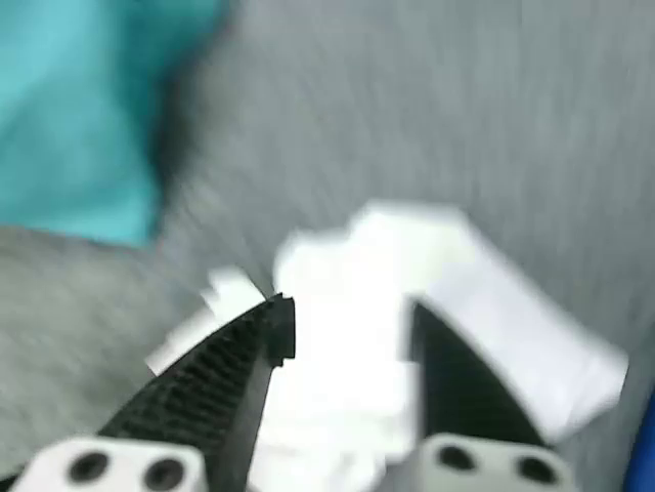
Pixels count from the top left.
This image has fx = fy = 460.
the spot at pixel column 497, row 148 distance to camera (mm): 240
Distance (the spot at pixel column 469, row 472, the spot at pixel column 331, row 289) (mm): 175
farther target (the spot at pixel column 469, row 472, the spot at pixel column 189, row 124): spot at pixel column 189, row 124
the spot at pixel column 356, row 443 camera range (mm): 246
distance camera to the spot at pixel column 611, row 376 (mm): 237
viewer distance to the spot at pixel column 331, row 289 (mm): 246
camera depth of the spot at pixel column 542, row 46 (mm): 238
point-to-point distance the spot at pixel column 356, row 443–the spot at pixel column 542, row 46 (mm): 226
